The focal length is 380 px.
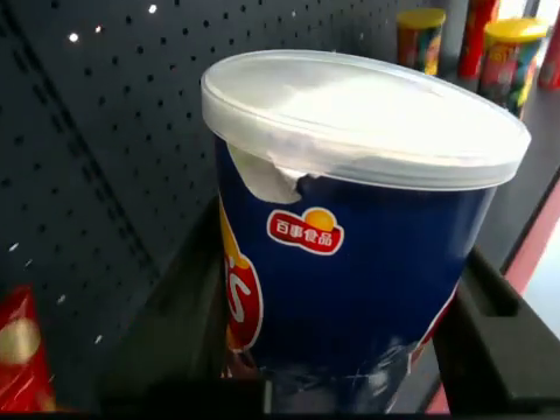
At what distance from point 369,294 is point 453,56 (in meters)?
0.87

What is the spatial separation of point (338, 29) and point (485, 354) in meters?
0.61

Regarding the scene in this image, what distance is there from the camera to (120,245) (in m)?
0.43

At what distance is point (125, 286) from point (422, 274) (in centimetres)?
43.7

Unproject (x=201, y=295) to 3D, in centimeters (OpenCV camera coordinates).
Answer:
(-1.4, 1.6, 7.1)

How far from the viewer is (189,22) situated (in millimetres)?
404

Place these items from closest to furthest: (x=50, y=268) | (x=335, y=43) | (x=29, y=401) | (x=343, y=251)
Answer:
1. (x=343, y=251)
2. (x=29, y=401)
3. (x=50, y=268)
4. (x=335, y=43)

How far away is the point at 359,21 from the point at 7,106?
19.91 inches

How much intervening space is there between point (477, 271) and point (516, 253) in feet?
1.49

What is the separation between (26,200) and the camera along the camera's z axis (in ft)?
1.15

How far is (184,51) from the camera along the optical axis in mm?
413

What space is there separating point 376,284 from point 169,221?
0.43m

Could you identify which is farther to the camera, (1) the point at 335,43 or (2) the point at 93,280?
(1) the point at 335,43

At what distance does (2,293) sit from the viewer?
0.35 meters

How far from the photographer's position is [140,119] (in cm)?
40.4

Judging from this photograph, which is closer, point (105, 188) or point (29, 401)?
point (29, 401)

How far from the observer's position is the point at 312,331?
0.07 meters

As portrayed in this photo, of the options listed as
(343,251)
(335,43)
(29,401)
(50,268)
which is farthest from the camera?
(335,43)

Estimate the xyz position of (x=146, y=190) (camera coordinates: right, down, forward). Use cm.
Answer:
(-15.0, -2.2, 43.7)

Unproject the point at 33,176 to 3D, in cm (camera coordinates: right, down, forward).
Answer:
(-21.8, -2.9, 34.7)

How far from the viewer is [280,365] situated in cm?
7.1

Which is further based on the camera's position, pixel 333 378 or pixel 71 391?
pixel 71 391

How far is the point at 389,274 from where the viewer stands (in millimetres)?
60
